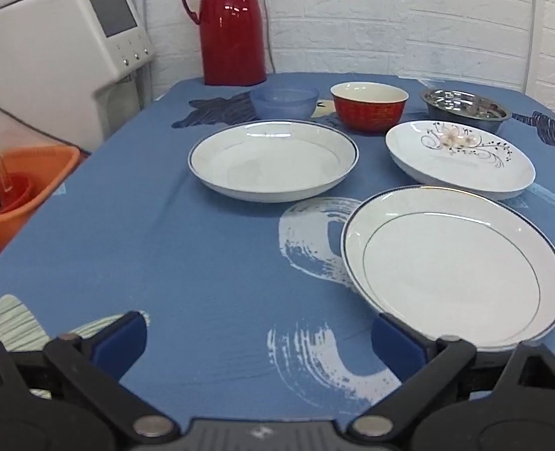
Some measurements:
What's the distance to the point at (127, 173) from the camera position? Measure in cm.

roughly 42.6cm

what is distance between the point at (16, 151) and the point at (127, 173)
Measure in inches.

roughly 20.1in

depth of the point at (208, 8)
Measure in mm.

roughly 664mm

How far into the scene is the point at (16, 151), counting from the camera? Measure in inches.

roughly 27.4in

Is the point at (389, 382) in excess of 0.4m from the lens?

no

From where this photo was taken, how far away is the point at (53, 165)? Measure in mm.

roughly 706mm

